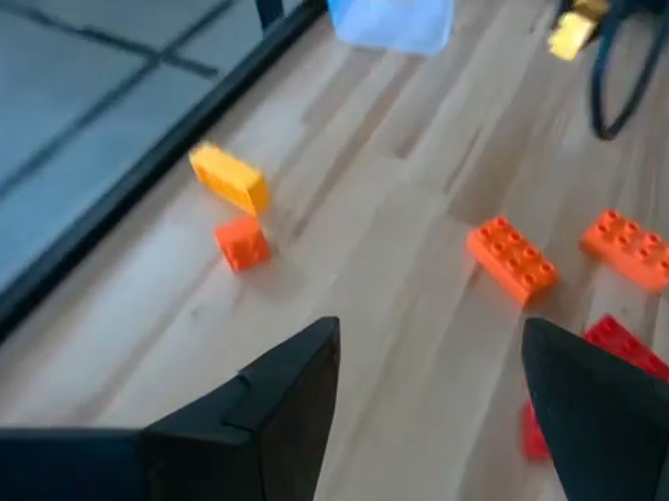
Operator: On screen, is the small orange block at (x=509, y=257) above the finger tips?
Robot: Yes.
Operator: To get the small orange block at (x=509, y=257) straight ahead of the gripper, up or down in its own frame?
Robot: Shift down.
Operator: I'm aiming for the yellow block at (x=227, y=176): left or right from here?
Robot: Looks like left.
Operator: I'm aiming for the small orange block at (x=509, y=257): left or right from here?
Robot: Looks like right.
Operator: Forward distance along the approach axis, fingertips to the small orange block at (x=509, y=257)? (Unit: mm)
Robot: 215 mm or so.
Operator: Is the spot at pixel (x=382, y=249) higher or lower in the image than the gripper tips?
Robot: In the image, the spot at pixel (x=382, y=249) appears higher than the gripper tips.
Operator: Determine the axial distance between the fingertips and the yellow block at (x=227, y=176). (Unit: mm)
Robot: That'd be 265 mm.
